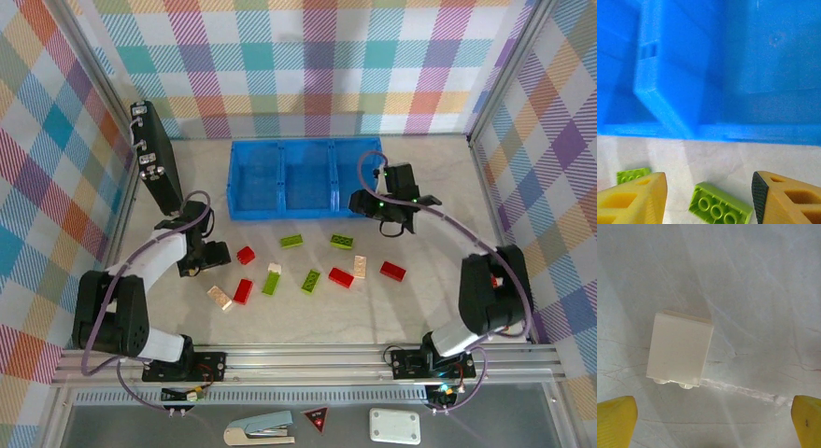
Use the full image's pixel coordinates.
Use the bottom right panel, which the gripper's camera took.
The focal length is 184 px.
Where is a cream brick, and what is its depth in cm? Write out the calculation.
Location: (680, 350)
Endpoints: (651, 344), (707, 356)
Span in the image = sqrt((707 - 651)**2 + (356 - 344)**2) = 57 px
Real span ~ 3.1 cm
Depth = focal length * real span / span in the image = 184 * 3.1 / 57 = 10.0 cm
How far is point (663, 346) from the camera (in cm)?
10.0
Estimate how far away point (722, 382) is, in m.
0.125
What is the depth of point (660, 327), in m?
0.098
